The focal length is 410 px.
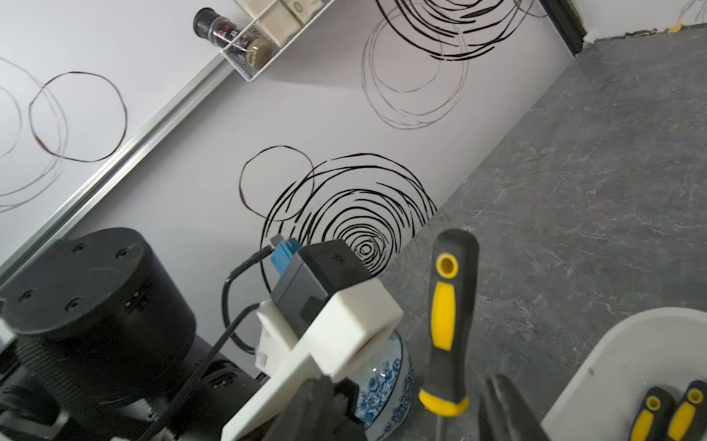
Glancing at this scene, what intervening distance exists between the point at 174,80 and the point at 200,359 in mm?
486

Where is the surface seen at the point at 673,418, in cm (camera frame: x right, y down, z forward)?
(20.1, 11.5, 24.7)

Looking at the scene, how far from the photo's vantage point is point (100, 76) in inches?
23.46

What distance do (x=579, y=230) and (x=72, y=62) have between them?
68.1cm

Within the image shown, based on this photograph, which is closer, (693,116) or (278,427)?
(278,427)

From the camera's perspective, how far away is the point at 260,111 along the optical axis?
2.125 feet

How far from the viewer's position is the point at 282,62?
24.88 inches

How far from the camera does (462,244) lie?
0.14 m

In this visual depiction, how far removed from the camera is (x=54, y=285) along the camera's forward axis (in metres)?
0.20

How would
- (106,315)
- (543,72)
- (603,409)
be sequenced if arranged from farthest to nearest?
(543,72)
(603,409)
(106,315)

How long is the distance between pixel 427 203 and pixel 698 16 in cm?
48.7

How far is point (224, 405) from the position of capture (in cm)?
22.0

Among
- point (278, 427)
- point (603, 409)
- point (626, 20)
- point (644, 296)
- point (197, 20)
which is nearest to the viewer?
point (278, 427)

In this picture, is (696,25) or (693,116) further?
(696,25)

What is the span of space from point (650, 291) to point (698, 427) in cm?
11.0

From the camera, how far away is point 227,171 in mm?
666

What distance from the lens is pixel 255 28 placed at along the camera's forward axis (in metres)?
0.53

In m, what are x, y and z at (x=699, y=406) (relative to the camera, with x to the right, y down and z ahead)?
(0.212, 0.106, 0.239)

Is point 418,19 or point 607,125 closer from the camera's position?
point 607,125

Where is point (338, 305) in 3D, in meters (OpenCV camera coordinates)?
(-0.005, 0.029, 0.164)

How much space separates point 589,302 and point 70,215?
0.67 metres

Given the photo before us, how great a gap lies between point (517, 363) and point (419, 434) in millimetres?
118

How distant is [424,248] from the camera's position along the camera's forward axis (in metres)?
0.63
